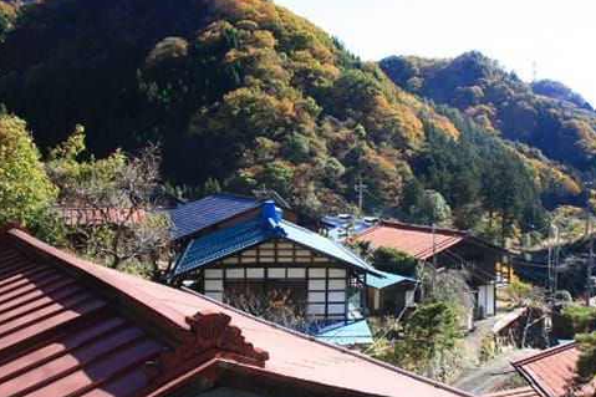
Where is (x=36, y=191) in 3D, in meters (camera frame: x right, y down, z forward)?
(-5.51, -0.16, 12.42)

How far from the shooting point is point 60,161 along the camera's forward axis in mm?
19456

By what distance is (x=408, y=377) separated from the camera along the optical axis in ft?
18.2

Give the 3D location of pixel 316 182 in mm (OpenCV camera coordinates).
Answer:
(1268, -1096, 39441)

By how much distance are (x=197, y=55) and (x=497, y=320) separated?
3469 cm

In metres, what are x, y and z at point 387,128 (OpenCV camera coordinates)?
(7.17, -5.58, 46.59)

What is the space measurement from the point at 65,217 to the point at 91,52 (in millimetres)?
43139

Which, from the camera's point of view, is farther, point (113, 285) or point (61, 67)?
point (61, 67)

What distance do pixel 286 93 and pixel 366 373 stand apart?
4014 centimetres

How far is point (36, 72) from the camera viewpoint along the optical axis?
54.4m

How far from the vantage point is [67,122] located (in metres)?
48.6

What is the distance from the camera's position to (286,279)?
17.9 meters

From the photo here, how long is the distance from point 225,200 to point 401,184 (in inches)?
774

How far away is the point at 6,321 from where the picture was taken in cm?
481

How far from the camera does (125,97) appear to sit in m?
49.4

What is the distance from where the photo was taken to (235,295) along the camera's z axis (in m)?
17.6

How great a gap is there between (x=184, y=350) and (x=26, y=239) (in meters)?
4.88

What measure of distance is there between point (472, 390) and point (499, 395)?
3266mm

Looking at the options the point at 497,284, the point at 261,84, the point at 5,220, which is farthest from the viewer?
the point at 261,84

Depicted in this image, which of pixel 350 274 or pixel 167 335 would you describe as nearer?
pixel 167 335

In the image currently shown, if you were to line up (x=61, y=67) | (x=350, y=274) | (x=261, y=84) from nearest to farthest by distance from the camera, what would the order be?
(x=350, y=274) → (x=261, y=84) → (x=61, y=67)

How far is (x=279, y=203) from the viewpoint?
28.2 meters

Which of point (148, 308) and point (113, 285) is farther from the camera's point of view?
point (113, 285)
